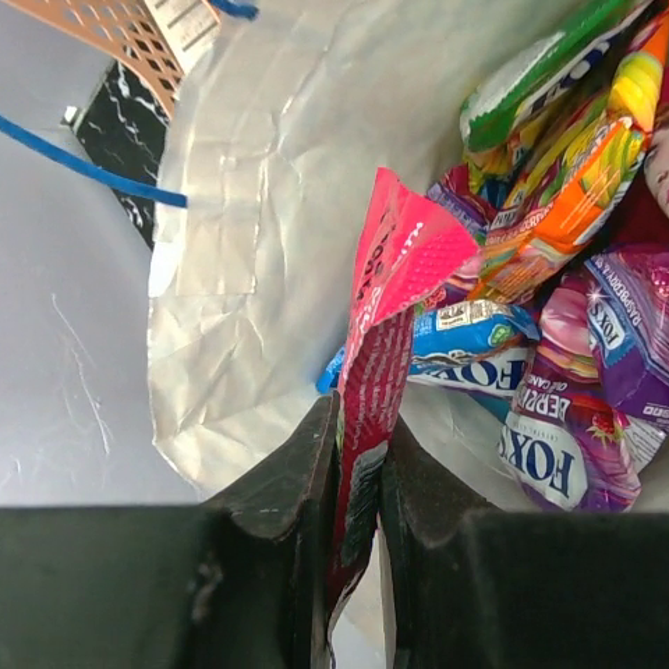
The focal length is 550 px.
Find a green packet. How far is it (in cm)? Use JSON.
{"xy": [559, 59], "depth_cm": 22.4}
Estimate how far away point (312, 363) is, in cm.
30.6
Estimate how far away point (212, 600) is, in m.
0.034
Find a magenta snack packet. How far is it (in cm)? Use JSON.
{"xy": [593, 410], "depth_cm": 24.0}
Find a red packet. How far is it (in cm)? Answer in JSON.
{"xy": [413, 243], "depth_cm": 9.8}
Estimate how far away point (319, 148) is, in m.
0.256
